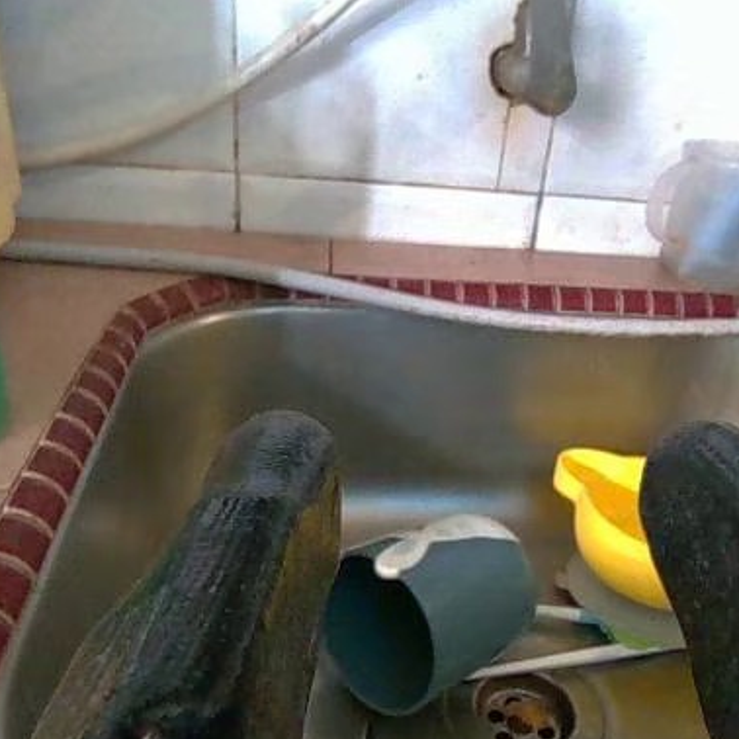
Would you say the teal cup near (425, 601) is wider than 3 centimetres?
Yes

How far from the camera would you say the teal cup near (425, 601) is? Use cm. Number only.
35.3

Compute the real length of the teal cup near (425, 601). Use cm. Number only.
11.0

